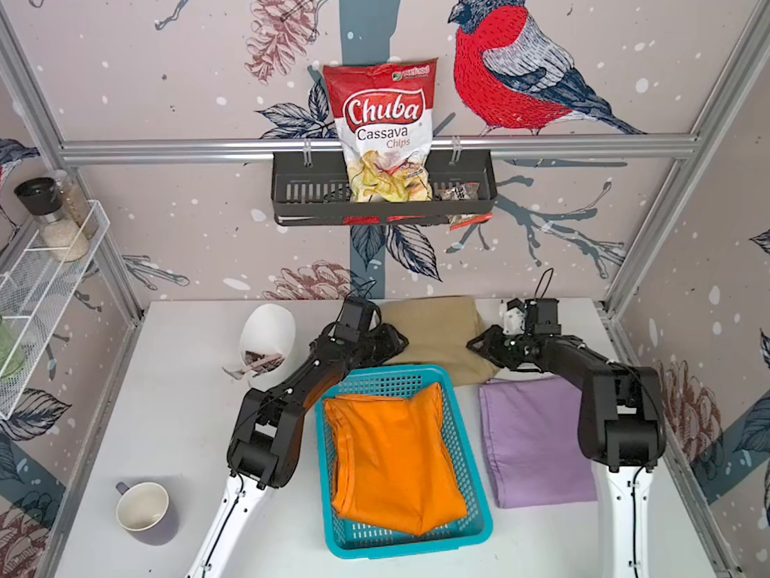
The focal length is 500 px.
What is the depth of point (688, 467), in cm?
101.4
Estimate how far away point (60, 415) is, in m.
0.99
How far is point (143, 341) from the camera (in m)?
1.20
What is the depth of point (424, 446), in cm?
91.8
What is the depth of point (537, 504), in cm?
89.0
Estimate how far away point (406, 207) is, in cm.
89.6
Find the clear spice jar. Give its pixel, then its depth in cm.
(77, 204), 87.1 cm
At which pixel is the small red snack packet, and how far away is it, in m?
(481, 218), 0.921 m
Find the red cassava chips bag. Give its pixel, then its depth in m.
(386, 150), 0.854 m
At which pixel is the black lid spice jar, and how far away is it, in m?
(64, 242), 0.844 m
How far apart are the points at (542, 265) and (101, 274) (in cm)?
103.6
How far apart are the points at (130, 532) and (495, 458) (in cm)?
64.5
